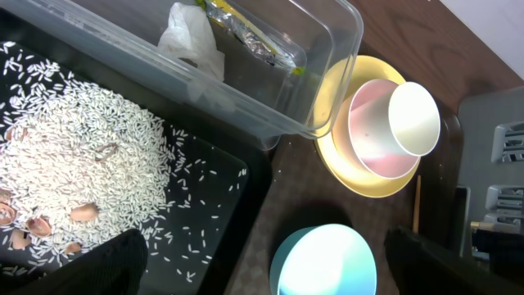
1. How far should the hand move laterally to line up with the black tray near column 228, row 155?
3.8 cm to the left
2. The pink bowl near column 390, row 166, relative to the gripper: left side or right side?
right
3. How far should the end effector advance along its axis to be level with the pink bowl?
19.9 cm
